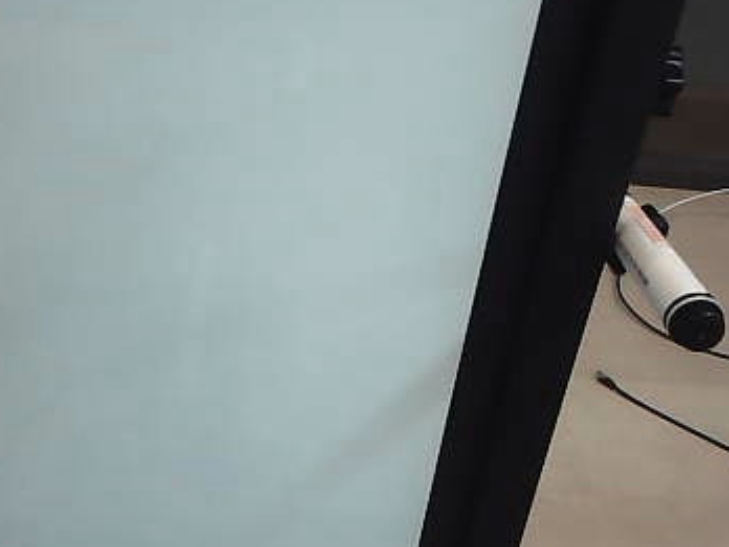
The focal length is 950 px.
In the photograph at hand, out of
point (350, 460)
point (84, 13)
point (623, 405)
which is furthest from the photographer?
point (623, 405)

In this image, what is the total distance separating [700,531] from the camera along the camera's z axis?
1.417 meters

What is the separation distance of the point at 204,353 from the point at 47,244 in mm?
64

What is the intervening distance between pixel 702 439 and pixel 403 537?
1381mm

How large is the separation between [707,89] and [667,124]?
0.121 meters

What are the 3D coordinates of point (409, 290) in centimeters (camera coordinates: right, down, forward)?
(1.5, 0.6, 32.2)

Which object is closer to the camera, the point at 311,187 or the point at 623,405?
the point at 311,187

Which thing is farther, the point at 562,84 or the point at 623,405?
the point at 623,405

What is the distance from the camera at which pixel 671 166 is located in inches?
96.77

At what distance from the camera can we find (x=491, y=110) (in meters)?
0.293

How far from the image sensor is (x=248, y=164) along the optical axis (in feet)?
0.974

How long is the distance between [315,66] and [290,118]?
1.8 centimetres

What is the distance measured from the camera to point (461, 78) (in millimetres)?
288

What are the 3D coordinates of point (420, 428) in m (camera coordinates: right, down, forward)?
(0.020, 0.057, 0.349)

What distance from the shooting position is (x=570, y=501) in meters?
1.433

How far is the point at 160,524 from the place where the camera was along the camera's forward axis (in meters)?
0.362

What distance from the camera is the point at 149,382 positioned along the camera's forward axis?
332 mm

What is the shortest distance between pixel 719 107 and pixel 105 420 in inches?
91.06

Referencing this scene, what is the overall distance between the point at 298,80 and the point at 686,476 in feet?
4.597

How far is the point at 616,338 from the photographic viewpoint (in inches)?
73.54

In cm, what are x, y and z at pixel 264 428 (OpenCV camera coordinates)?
(-3.6, 5.7, 34.5)

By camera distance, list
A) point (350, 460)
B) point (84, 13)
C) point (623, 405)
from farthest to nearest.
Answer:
point (623, 405) > point (350, 460) > point (84, 13)

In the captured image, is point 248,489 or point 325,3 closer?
point 325,3
